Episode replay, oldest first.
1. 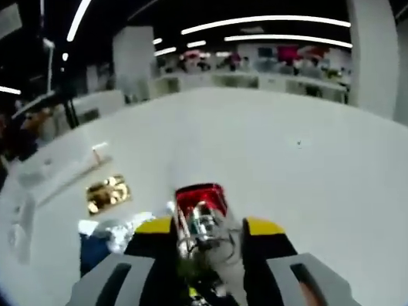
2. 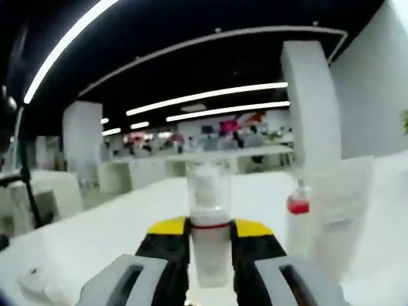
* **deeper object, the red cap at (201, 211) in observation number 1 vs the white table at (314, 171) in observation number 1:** The white table
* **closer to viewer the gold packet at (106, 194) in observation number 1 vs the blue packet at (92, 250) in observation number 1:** The blue packet
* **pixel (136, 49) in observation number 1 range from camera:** 356.1 cm
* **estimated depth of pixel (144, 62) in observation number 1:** 379.6 cm
